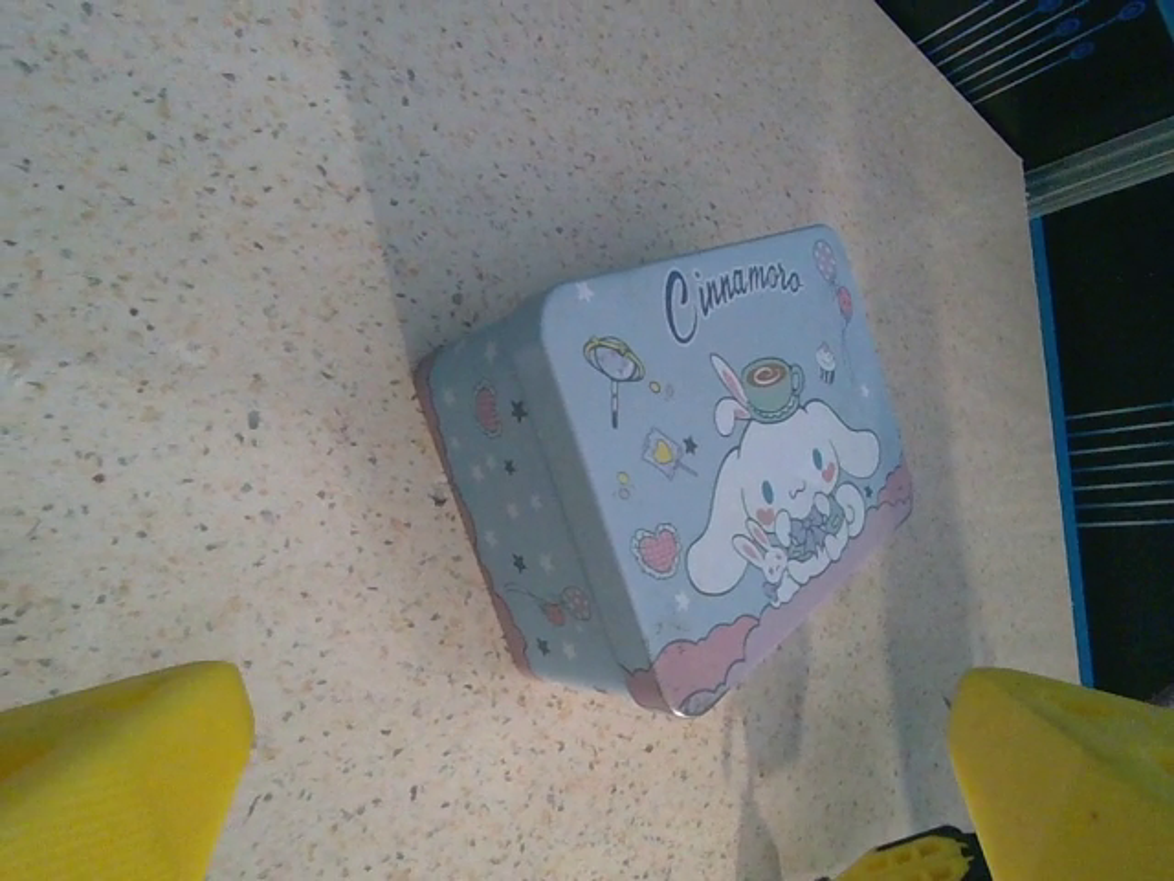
**Question:** From the camera's point of view, which is nearer: the blue strip or the speckled beige table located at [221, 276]?
**Answer:** The speckled beige table, by the look of it.

**Question:** Tell me if the pastel blue Cinnamoroll tin is wider than 6 inches.
**Answer:** No.

**Question:** how far away is the pastel blue Cinnamoroll tin from the camera in this shot
(in inches)
**Answer:** About 8.6 inches.

